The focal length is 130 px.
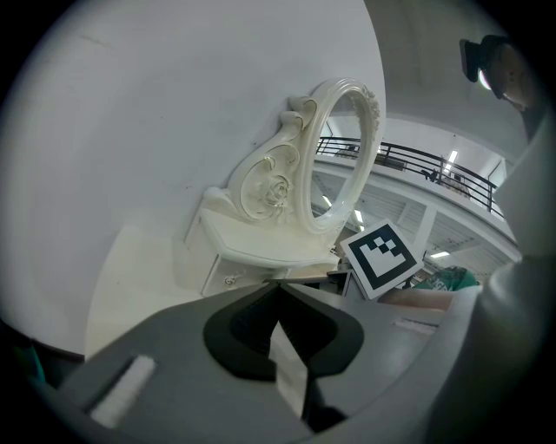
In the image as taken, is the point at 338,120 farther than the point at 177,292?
Yes

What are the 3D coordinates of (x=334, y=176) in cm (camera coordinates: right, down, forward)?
(152.4, -121.4, 325.5)

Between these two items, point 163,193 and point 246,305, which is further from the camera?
point 163,193

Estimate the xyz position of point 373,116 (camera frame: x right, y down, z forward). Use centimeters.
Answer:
(46.3, -50.9, 44.6)

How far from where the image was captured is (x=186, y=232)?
0.774 ft

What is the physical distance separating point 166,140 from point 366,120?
31.27 inches

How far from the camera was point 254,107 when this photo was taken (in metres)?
0.215

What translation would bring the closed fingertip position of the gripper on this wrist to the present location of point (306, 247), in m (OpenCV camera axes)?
(0.108, 0.051, 0.400)

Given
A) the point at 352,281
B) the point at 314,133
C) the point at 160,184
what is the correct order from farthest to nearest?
the point at 314,133 > the point at 160,184 > the point at 352,281

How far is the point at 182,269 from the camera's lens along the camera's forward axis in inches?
6.93

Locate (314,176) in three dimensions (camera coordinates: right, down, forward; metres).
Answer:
(1.195, -1.435, 3.946)

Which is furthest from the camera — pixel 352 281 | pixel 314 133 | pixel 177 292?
pixel 314 133

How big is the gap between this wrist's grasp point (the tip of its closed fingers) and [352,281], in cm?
6.0

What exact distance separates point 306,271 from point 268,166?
43.0 cm

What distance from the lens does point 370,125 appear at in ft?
1.597

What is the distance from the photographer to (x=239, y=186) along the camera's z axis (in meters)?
0.232

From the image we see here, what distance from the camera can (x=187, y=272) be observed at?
175 mm

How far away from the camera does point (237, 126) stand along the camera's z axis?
215 mm

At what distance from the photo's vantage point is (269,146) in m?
0.243

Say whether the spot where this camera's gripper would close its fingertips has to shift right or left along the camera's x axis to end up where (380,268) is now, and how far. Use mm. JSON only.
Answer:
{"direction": "right", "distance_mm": 85}

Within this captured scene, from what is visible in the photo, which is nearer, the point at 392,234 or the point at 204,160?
the point at 392,234

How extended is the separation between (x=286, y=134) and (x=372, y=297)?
311 millimetres

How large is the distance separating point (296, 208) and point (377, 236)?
26.5cm

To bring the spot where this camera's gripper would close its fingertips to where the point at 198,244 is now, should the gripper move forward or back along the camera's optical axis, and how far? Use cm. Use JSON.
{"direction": "forward", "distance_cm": 8.5}

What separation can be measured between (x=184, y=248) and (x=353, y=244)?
27.8 centimetres

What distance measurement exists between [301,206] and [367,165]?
1.823 ft

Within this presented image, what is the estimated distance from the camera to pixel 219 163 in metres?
0.227
